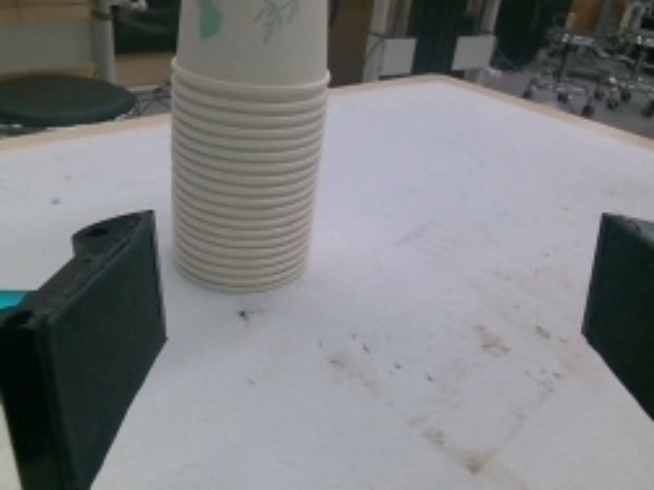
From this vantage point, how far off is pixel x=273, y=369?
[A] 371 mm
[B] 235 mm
B

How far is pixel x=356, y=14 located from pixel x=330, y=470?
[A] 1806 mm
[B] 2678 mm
B

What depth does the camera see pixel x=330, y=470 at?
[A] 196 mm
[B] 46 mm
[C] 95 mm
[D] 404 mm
A

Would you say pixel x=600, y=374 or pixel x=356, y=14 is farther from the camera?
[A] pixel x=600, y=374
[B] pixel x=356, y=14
B

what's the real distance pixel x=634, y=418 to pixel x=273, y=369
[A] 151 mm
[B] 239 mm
A

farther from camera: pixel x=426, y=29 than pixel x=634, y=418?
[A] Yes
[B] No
A

